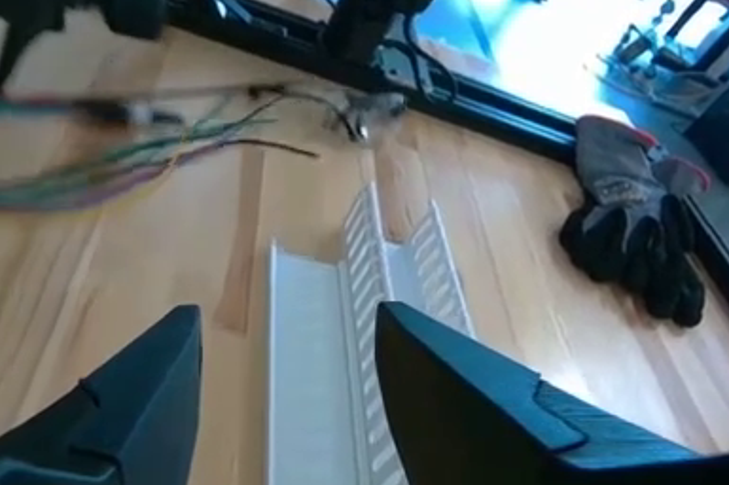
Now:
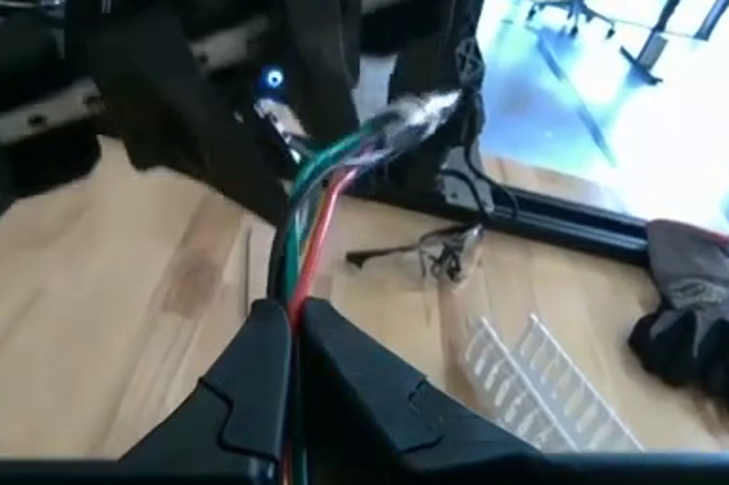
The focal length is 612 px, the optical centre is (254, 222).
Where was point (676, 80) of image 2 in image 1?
[558, 1]
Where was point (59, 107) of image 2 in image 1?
moved
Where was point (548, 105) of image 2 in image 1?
[444, 8]
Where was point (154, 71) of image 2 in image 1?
moved
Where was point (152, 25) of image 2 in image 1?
moved
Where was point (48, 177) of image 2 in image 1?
moved
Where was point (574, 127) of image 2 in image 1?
[465, 32]
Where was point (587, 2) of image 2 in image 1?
out of view
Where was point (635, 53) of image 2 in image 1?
out of view
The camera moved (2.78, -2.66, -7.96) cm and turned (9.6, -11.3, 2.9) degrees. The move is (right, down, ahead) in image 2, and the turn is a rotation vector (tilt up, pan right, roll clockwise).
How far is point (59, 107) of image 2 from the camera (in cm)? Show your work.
Match in image 1: it moved, so can't triangulate
Depth ≈ 20.9 cm
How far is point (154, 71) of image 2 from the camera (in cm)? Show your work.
Match in image 1: it moved, so can't triangulate
Depth ≈ 18.0 cm
